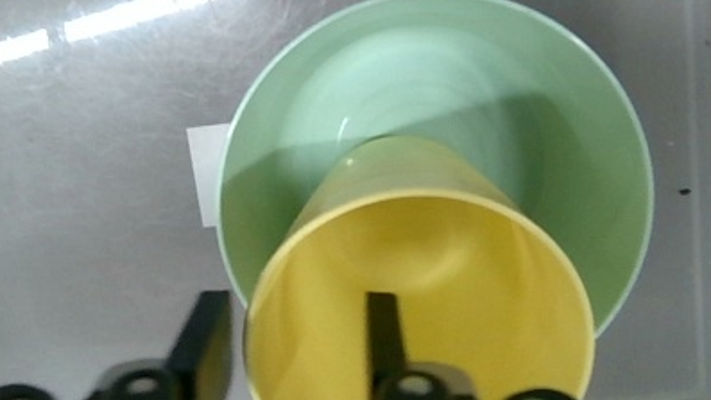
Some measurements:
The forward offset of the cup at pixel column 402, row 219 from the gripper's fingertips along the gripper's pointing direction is 7.0 cm.
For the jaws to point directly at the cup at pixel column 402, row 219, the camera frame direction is up.
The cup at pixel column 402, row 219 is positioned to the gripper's right.
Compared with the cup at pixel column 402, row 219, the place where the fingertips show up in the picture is lower.
